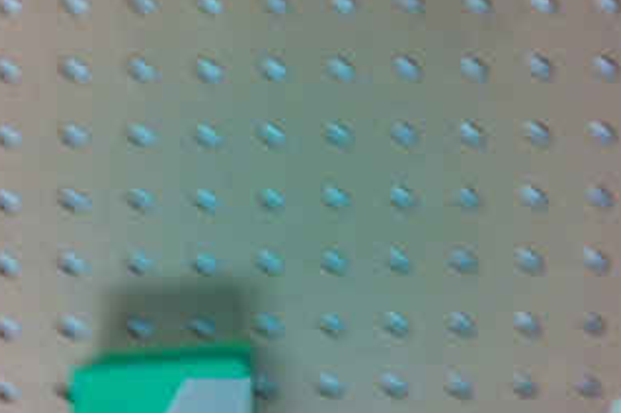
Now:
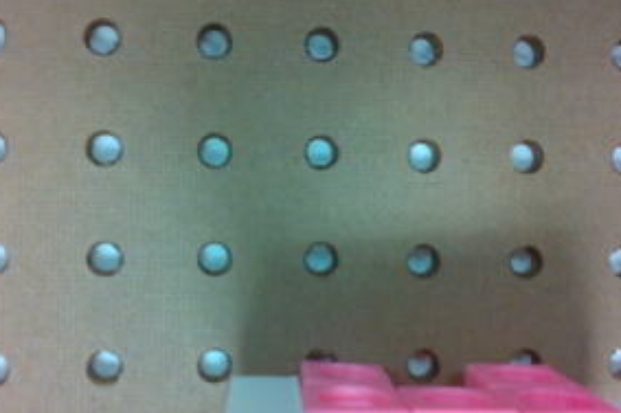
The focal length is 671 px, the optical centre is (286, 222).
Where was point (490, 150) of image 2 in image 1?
out of view
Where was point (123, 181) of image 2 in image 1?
out of view
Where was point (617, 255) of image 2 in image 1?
out of view
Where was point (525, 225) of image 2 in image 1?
out of view
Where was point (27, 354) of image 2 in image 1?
out of view
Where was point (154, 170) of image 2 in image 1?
out of view
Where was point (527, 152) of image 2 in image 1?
out of view
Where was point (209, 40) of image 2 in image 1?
out of view
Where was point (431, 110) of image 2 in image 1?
out of view
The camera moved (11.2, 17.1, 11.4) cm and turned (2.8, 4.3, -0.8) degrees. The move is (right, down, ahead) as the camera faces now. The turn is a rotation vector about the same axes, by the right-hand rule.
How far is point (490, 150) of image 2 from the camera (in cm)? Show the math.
Same point in image 1: out of view, so can't triangulate
Depth by eye ≈ 16.4 cm
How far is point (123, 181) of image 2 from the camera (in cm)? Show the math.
Same point in image 1: out of view, so can't triangulate
Depth by eye ≈ 15.7 cm
